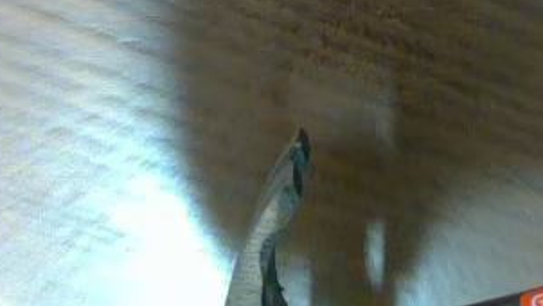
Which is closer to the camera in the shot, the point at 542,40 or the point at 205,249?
the point at 542,40

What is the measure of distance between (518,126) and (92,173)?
0.074 metres

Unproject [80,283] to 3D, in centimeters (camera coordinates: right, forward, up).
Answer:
(-3.7, 11.6, -2.6)

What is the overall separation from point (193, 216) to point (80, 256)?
0.024 metres

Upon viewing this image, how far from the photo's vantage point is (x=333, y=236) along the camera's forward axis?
0.106 m

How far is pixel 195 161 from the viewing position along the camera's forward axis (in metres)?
0.103

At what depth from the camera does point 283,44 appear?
0.310 ft

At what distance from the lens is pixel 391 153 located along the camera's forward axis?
0.099m

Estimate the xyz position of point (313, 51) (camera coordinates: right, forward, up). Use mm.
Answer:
(7, 94, 16)

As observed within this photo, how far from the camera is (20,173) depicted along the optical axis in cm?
10.8

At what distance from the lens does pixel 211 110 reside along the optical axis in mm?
100

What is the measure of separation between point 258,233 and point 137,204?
33mm

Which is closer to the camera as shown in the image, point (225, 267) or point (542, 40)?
point (542, 40)

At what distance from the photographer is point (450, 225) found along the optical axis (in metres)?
0.102

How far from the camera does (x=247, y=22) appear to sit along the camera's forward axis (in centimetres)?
9.4

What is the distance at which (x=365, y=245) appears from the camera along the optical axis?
105 millimetres

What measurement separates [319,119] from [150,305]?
0.051 meters

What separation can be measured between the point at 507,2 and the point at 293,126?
0.127 ft

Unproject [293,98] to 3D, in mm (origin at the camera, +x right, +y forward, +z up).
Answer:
(4, 97, 9)

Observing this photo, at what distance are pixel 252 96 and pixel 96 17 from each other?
2.7cm
